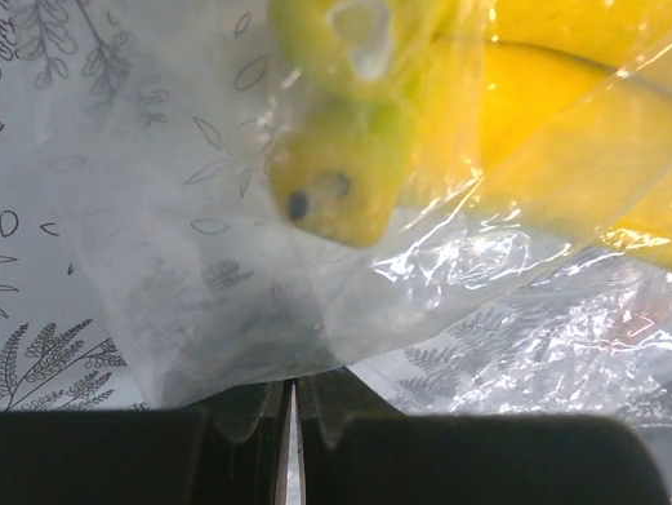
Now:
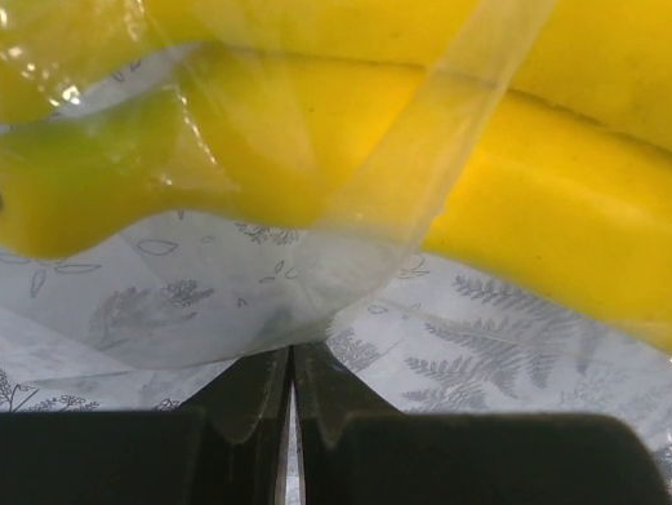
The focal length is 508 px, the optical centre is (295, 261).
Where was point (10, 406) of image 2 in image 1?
[11, 400]
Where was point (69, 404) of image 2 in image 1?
[75, 397]
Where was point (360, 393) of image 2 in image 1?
on the gripper
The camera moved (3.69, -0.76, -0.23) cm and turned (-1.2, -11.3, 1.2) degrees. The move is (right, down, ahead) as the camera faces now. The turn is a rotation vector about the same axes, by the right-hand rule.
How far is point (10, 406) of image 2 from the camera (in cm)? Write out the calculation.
In image 1: (11, 400)
Lens distortion: small
Without the rotation = (11, 400) rotated by (1.2, 11.3, -1.2) degrees = (134, 382)
Disparity in x = 134 - 10 = 124 px
Pixels from centre = 134 - 295 = -161 px
Depth = (focal length * move right - pixels from centre * move ahead) / disparity = (508 * 3.69 - (-161) * (-0.23)) / 124 = (1874.52 - 37.03) / 124 = 1837.49 / 124 = 14.8 cm
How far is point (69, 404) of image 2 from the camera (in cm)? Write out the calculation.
In image 1: (75, 397)
Lens distortion: small
Without the rotation = (75, 397) rotated by (1.2, 11.3, -1.2) degrees = (189, 381)
Disparity in x = 189 - 69 = 120 px
Pixels from centre = 189 - 295 = -106 px
Depth = (focal length * move right - pixels from centre * move ahead) / disparity = (508 * 3.69 - (-106) * (-0.23)) / 120 = (1874.52 - 24.38) / 120 = 1850.14 / 120 = 15.4 cm
